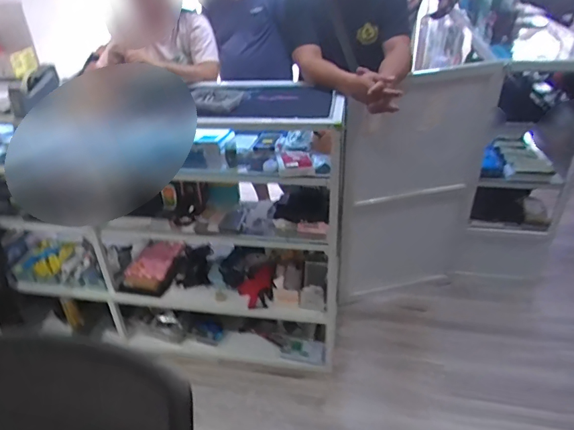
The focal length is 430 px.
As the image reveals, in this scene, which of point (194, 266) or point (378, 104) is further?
point (194, 266)

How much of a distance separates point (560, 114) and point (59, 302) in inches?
91.18

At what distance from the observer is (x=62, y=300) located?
1800 mm

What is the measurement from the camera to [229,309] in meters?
1.671

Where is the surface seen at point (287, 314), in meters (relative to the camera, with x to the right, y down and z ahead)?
(-0.001, 0.382, 1.672)

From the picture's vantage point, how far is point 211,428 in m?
1.568

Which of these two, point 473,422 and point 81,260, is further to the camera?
point 81,260

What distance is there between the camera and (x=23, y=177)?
1.699 metres

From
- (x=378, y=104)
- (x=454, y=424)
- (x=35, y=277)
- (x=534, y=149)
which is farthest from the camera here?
(x=534, y=149)

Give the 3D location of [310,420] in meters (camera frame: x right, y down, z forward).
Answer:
(0.086, 0.763, 1.623)

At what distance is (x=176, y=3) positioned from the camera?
1.544 m

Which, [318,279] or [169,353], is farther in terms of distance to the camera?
[169,353]

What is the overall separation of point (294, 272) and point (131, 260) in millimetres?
737

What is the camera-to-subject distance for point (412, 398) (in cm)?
167.5

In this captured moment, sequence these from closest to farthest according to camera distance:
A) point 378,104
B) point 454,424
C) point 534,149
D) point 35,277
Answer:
point 378,104, point 454,424, point 35,277, point 534,149

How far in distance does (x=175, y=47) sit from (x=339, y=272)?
1.162 meters

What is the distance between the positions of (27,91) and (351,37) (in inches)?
40.93

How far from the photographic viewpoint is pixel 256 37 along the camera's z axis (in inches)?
74.13

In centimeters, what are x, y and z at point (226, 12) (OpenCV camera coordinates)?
(-26.7, -88.6, 188.4)

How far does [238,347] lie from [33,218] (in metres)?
1.079

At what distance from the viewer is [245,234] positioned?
62.87 inches

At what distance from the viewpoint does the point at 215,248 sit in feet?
6.184

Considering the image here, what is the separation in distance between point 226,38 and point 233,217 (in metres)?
0.912
